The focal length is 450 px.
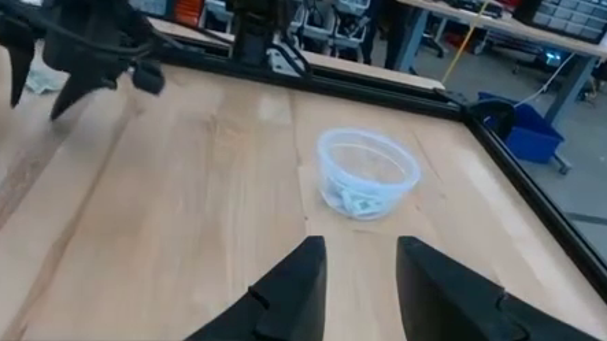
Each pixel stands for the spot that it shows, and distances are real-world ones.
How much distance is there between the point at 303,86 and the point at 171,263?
402 mm

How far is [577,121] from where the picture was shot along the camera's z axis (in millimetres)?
3700

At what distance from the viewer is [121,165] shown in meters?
0.424

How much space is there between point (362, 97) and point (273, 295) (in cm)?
64.2

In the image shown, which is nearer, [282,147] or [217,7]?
[282,147]

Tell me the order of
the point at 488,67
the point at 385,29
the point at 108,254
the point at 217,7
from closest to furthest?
1. the point at 108,254
2. the point at 217,7
3. the point at 385,29
4. the point at 488,67

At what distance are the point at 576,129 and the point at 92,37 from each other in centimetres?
397.0

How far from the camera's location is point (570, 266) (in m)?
0.463

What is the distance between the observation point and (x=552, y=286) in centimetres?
42.7

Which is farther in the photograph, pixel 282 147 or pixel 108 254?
pixel 282 147

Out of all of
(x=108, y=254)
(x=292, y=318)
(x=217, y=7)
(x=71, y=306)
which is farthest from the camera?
(x=217, y=7)

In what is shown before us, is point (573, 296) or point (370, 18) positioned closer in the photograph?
point (573, 296)

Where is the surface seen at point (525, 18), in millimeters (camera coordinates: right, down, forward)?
(1247, -854, 2444)

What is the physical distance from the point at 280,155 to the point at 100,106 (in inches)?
8.22

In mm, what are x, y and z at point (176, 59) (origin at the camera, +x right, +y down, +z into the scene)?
(-181, -158, 635)

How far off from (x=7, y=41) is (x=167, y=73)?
25.3 cm

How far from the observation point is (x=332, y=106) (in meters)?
0.659

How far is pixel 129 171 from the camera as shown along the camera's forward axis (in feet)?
1.374

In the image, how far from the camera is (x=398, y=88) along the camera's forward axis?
2.455ft

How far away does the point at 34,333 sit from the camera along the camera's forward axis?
10.67 inches

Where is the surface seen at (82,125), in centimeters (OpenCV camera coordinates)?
(-22.8, -4.7, 46.3)

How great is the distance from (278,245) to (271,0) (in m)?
0.353

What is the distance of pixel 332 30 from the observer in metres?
2.282
